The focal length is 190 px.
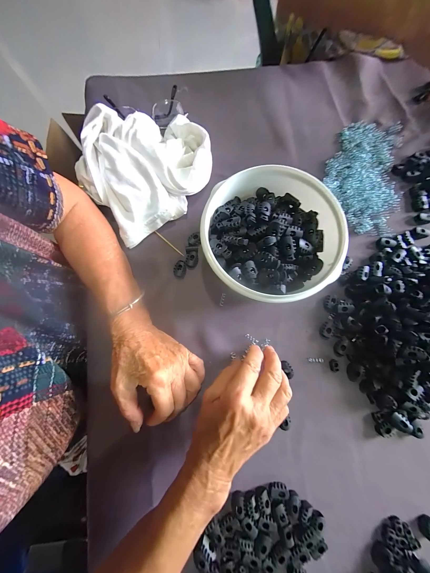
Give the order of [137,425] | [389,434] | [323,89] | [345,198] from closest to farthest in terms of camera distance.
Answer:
[137,425] < [389,434] < [345,198] < [323,89]

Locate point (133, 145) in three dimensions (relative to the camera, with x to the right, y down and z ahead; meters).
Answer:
(-0.107, -0.184, 0.249)

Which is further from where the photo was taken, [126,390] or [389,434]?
[389,434]

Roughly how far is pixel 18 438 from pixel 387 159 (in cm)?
59.9

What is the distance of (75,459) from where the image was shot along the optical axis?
1.116ft

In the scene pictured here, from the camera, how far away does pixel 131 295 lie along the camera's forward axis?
0.806 feet

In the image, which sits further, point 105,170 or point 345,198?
point 345,198

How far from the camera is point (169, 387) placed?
20.8 cm

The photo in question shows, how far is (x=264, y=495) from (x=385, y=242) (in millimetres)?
371

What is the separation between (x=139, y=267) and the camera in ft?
0.918

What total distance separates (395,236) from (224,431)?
35.5cm

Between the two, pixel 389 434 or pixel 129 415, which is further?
pixel 389 434

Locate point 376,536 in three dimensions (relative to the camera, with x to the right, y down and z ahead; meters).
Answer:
(0.191, 0.295, 0.227)

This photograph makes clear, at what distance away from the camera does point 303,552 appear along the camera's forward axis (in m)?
0.217

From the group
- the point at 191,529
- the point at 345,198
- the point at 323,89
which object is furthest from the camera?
the point at 323,89

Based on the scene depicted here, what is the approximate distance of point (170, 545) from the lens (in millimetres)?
159

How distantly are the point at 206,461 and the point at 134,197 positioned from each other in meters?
0.308

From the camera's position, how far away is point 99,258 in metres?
0.239

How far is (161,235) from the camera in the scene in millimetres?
294

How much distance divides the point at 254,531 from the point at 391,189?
0.498 m

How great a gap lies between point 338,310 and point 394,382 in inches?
4.13

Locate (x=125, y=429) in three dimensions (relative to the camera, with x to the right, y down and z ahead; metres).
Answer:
(-0.119, 0.191, 0.256)

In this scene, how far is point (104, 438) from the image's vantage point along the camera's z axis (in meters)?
0.251
